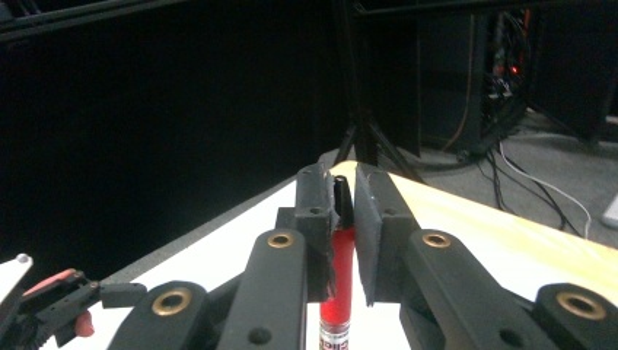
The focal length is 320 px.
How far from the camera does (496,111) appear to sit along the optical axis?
157.2cm

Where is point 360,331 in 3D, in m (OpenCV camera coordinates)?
(0.051, 0.155, 0.311)

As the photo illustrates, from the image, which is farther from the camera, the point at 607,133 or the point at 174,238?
the point at 607,133

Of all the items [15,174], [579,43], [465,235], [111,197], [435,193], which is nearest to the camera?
[465,235]

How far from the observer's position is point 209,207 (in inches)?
53.05

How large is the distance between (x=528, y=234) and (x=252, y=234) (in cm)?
37.1

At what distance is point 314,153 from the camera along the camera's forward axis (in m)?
1.600

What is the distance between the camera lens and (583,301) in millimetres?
53

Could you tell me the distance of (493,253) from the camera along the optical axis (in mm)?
359

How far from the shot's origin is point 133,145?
3.593ft

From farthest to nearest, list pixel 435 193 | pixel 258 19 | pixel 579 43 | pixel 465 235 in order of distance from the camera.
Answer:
pixel 579 43
pixel 258 19
pixel 435 193
pixel 465 235

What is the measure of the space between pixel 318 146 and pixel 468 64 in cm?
74.7

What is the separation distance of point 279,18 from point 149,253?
3.520 ft

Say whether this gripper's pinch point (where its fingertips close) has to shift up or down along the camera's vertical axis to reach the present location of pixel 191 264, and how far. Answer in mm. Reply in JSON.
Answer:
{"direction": "down", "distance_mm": 121}

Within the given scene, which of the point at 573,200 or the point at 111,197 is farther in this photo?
the point at 573,200

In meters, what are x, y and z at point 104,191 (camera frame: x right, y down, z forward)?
(-0.703, 0.059, 1.084)

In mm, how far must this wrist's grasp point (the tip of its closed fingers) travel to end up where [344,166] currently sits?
516

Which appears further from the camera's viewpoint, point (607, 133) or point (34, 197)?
point (607, 133)

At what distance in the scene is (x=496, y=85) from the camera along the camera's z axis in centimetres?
160.2

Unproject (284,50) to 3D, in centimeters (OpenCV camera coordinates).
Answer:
(-9.9, -52.4, 133.2)

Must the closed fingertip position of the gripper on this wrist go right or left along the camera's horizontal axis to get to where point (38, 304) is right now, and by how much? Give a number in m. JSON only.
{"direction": "left", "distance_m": 0.239}

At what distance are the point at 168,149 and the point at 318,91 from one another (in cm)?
72.0

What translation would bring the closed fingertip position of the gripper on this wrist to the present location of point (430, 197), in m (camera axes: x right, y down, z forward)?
(0.182, 0.029, 0.383)

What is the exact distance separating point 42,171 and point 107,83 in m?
0.331

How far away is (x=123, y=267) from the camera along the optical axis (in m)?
1.203

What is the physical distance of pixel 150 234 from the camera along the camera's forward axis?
1.232 m

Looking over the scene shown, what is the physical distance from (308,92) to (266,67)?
24.6 cm
